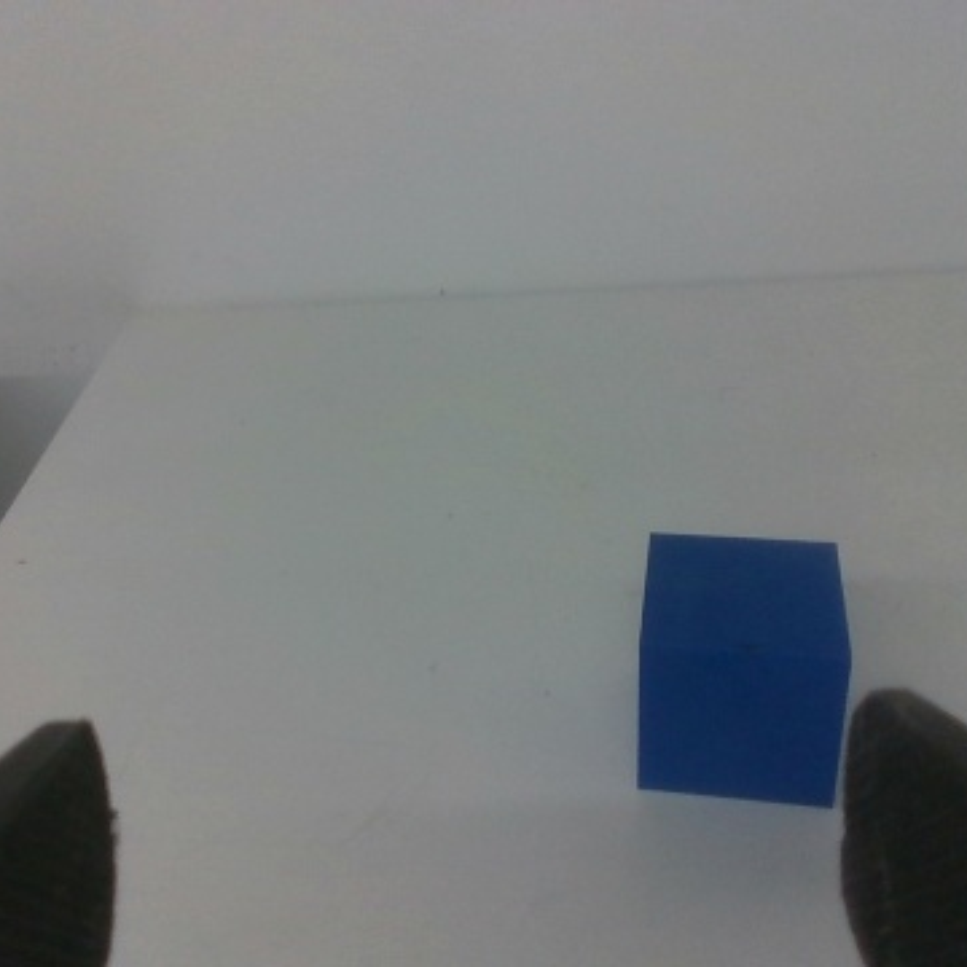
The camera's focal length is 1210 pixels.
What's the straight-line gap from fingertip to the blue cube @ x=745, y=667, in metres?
0.196 m

